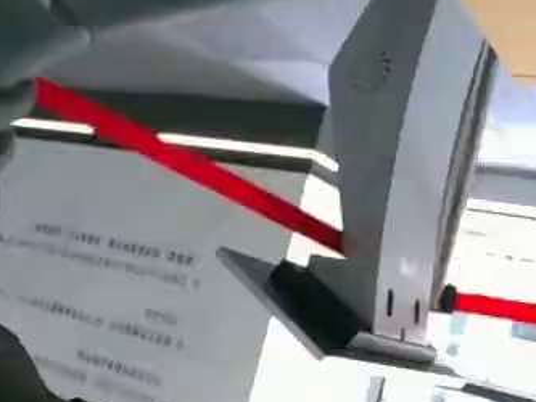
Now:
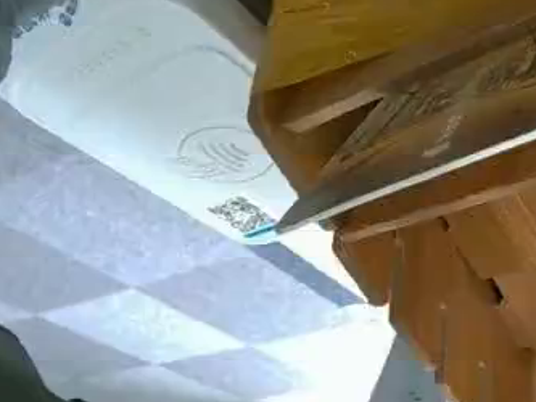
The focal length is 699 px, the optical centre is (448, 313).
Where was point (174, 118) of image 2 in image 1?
out of view
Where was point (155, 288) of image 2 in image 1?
out of view
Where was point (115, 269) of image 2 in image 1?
out of view
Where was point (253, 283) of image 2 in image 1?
out of view
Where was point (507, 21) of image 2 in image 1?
out of view
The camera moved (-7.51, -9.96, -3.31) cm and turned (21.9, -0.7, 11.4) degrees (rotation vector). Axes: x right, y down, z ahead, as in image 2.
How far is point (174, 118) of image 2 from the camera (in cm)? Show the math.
Same point in image 1: out of view, so can't triangulate
Depth ~ 21.2 cm
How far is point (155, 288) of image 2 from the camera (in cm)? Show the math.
Same point in image 1: out of view, so can't triangulate
Depth ~ 204.9 cm
